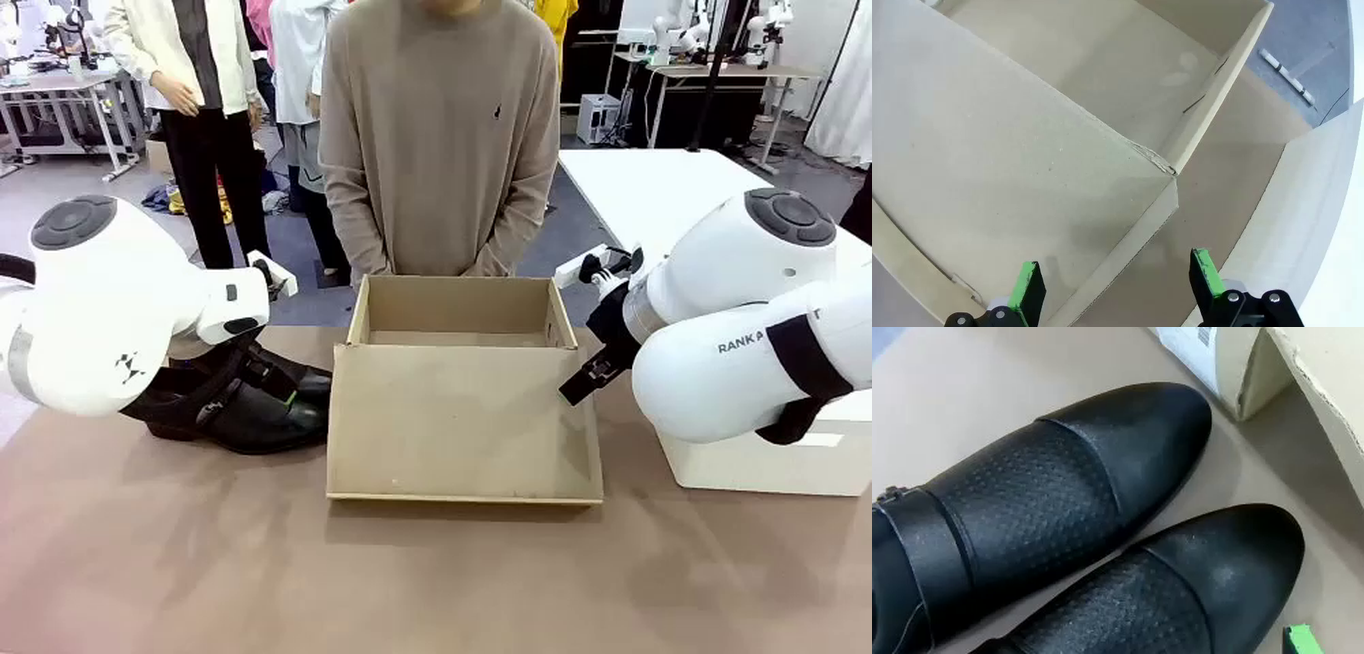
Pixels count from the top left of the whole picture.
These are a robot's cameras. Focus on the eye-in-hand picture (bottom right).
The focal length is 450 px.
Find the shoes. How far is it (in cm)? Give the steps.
Location: (1039, 506)
Endpoints: (949, 469), (1021, 598)
Span in the image = √((1021 − 949)² + (598 − 469)²) = 148 px
Real span ≈ 7.2 cm
Depth = focal length × real span ÷ span in the image = 450 × 7.2 ÷ 148 = 21.9 cm
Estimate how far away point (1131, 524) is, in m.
0.222
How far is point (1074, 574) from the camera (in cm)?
23.8
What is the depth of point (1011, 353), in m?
0.272
